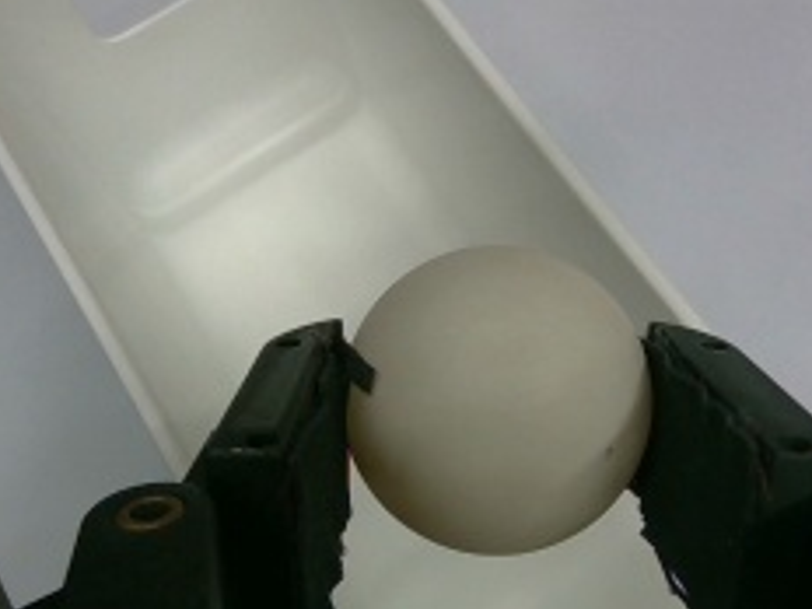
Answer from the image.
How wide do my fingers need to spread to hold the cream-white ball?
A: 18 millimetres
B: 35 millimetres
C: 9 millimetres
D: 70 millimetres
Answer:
B
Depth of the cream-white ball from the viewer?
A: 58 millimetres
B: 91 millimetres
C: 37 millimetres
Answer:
B
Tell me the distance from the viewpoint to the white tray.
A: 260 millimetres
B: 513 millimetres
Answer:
A
